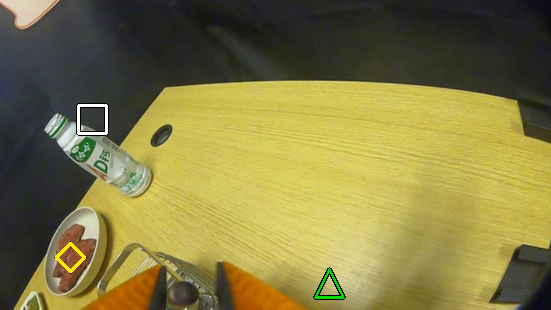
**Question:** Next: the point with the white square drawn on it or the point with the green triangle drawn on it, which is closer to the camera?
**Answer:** the point with the green triangle drawn on it

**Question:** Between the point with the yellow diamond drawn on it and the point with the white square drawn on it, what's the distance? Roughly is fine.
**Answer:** around 38 centimeters

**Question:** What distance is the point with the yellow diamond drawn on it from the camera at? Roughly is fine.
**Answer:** around 32 centimeters

